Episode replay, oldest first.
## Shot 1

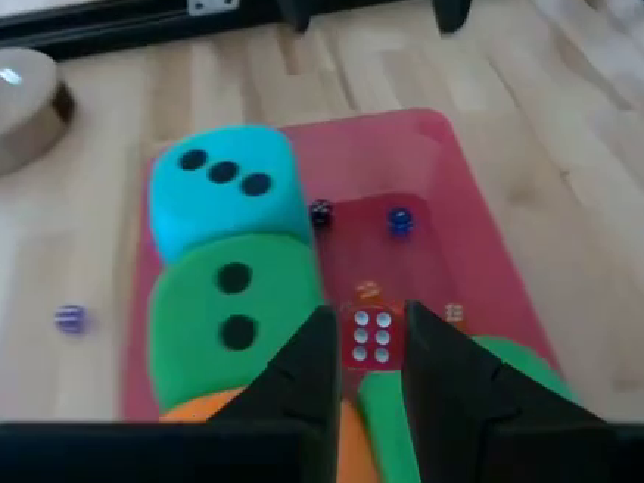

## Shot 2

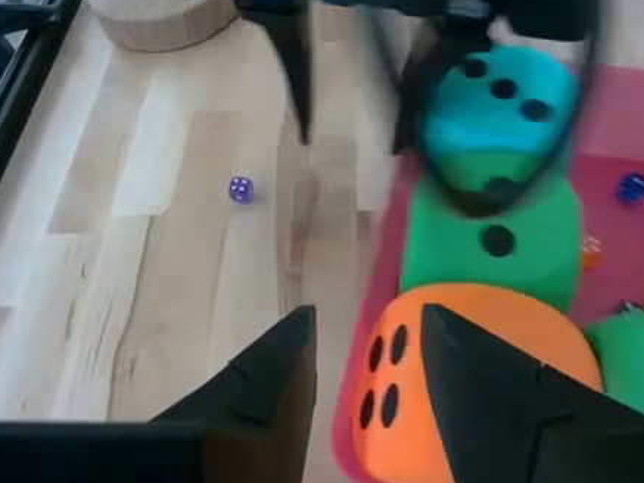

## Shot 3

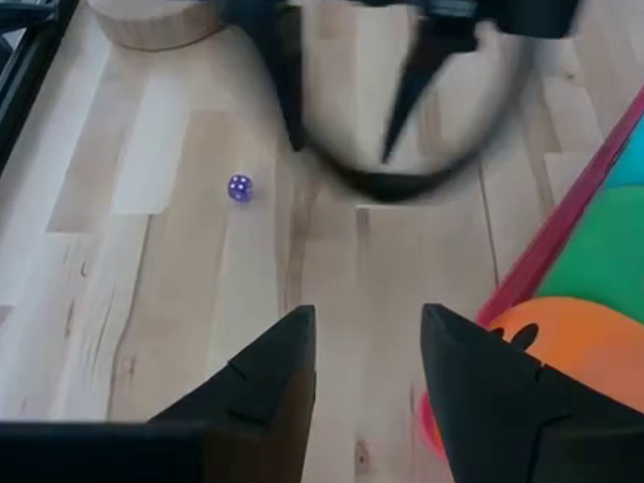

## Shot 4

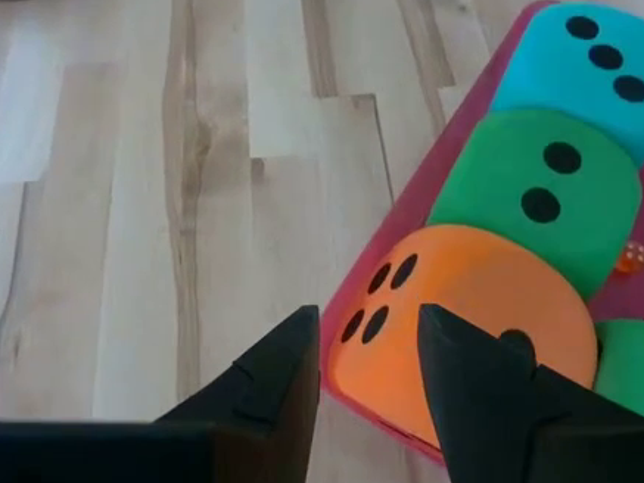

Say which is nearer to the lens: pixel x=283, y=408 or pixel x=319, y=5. pixel x=283, y=408
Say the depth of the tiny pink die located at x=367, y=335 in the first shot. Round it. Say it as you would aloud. ten centimetres
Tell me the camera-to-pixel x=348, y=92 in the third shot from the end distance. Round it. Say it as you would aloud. thirty-eight centimetres
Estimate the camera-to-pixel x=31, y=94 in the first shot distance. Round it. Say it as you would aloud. forty centimetres
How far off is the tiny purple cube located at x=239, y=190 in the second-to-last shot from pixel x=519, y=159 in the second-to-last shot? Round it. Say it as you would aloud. twenty centimetres
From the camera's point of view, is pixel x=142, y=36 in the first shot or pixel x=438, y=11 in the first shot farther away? pixel x=142, y=36 in the first shot
